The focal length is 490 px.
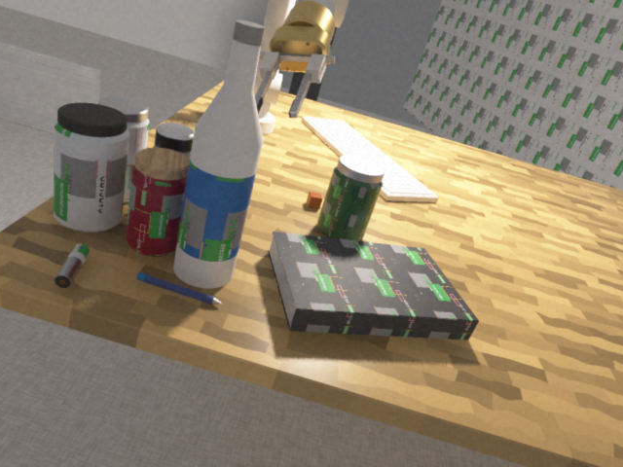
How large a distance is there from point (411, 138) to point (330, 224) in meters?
0.756

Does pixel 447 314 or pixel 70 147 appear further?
pixel 447 314

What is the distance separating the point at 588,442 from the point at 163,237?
21.06 inches

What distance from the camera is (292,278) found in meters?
0.603

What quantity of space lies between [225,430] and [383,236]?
85.2cm

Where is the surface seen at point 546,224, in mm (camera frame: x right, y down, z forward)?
(517, -20, 1106)

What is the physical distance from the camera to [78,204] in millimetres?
599

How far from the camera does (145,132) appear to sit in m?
0.679

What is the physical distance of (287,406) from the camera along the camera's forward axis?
4.972ft

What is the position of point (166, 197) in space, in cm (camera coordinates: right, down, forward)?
(-17.1, -4.3, 57.7)

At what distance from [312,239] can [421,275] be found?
159 mm

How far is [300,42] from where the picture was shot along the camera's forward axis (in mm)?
662

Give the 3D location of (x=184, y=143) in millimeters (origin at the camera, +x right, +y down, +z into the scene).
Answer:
(-167, -119, 641)

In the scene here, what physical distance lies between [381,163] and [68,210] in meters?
0.700

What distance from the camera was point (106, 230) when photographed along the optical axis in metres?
0.643

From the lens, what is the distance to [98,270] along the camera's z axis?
56.9cm

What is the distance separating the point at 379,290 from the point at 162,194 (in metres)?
0.294

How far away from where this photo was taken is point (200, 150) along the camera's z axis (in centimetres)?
51.8

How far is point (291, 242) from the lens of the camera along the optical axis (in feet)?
2.222
